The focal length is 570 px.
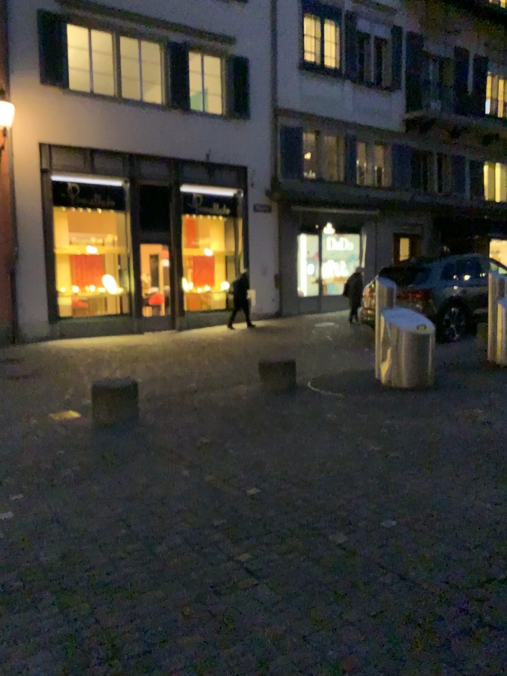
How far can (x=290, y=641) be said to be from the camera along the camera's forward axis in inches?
83.1

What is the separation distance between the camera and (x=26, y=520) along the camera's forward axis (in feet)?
11.0

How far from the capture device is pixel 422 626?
85.7 inches

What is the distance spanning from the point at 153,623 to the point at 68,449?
2.79 metres

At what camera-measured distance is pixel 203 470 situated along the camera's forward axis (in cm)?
415

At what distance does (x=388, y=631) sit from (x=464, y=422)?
3123 mm

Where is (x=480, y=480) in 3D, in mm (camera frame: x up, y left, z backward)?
(-950, -1445, -3584)

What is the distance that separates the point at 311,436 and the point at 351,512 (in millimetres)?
1622

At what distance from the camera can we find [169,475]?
13.3ft

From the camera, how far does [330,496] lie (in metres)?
3.51

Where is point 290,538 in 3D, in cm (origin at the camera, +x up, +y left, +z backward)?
(-109, -20, -296)

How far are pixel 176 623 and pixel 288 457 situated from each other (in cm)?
218

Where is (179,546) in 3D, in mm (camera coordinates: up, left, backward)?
(-1117, 376, -2924)

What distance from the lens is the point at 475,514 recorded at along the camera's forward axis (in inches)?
122

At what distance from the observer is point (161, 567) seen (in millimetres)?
2707

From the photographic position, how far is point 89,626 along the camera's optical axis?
89.1 inches
